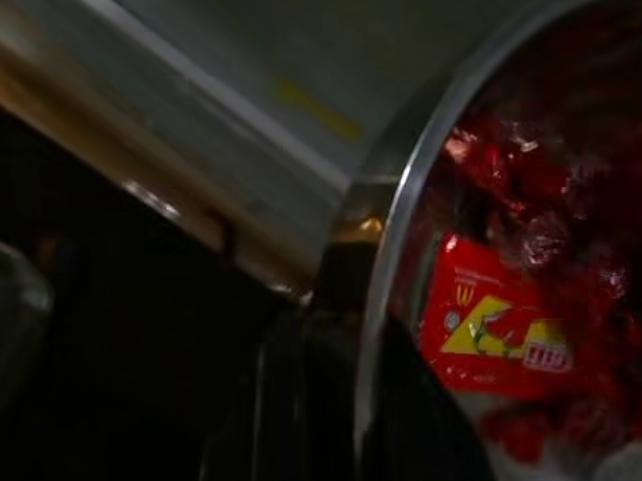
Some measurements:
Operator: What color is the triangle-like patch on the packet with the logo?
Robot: Yellow
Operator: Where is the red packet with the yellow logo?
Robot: It is in the round metal-rimmed container, next to shiny red wrappers.
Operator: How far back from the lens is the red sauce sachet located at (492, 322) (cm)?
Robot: 15.3
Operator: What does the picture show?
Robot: A dim, close-up view of a shiny metal-rimmed round container holding red packets and crinkly red wrappers, beside a grayish surface with a brownish edge.
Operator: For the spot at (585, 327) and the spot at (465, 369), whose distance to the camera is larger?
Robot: spot at (585, 327)
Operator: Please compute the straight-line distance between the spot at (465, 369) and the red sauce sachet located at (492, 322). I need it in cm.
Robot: 1.5
